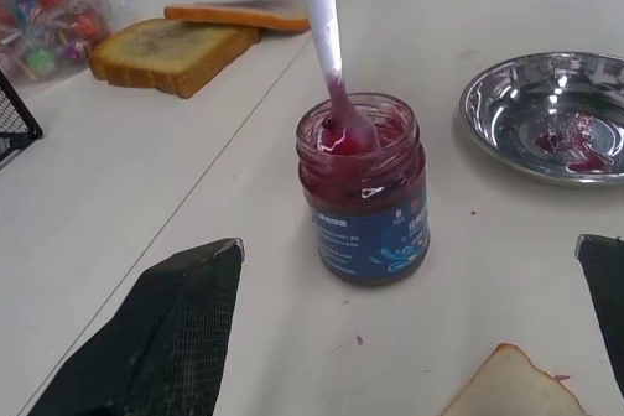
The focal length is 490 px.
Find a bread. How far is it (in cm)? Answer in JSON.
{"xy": [175, 57], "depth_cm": 41.6}
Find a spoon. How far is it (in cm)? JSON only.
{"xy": [348, 133], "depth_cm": 20.7}
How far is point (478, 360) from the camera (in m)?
0.21
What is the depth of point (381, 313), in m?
0.23
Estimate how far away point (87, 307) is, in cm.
24.9
